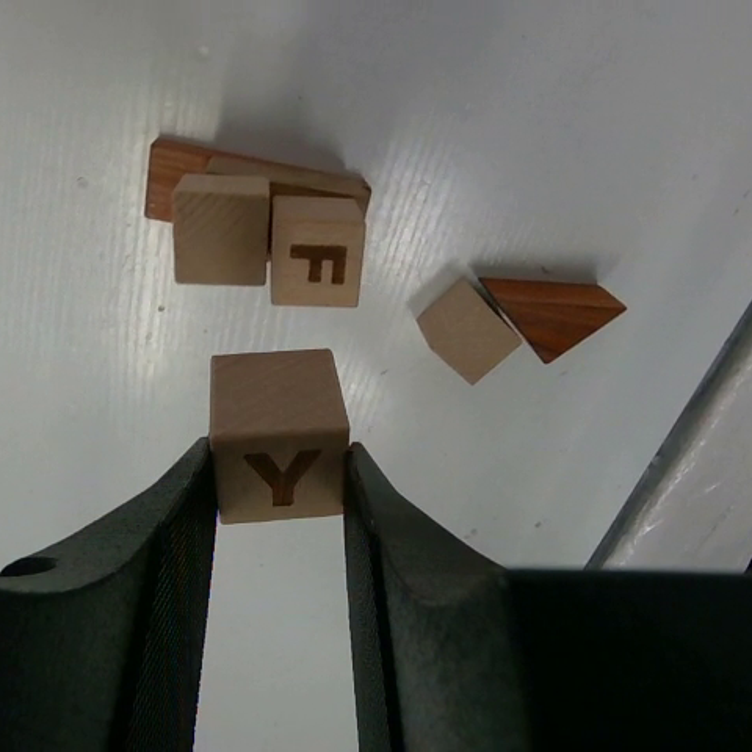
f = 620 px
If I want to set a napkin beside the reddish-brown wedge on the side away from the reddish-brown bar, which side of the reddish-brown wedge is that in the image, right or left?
right
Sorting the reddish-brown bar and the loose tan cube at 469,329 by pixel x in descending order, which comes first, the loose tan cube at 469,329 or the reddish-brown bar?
the loose tan cube
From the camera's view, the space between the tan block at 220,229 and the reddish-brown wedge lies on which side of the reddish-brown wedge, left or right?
left
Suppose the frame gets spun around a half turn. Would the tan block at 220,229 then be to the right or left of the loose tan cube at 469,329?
right
